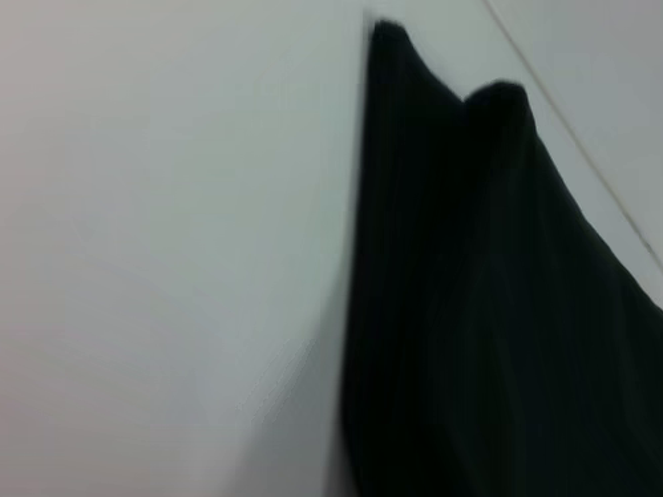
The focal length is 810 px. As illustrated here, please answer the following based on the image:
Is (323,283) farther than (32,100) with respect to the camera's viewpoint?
Yes

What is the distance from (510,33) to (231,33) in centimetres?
20.7

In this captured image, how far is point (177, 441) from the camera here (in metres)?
0.169

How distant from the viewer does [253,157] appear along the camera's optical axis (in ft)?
0.684

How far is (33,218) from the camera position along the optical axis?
151 mm

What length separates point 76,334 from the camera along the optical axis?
15.4 cm

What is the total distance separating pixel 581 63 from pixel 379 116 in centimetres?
24.7

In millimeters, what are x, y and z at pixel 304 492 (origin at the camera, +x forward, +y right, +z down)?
(196, -6, 59)

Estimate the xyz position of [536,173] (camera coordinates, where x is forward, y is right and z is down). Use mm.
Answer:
(358, 90, -33)

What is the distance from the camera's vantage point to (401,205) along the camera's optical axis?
260 mm

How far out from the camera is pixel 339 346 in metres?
0.221

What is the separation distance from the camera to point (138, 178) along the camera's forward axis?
0.574ft

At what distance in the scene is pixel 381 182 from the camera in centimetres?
25.5

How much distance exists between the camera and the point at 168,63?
0.190 metres

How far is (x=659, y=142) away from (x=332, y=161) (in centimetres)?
41.1

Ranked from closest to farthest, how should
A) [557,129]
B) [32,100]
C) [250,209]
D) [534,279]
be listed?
[32,100] < [250,209] < [534,279] < [557,129]

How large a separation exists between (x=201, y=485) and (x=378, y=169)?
0.393ft

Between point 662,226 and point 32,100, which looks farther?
point 662,226

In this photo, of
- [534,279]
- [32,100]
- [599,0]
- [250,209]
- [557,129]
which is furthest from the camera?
[599,0]

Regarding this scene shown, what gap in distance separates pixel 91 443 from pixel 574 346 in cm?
25.1

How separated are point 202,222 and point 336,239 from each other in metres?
0.053

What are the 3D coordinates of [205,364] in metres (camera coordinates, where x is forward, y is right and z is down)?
(0.179, -0.028, 0.026)
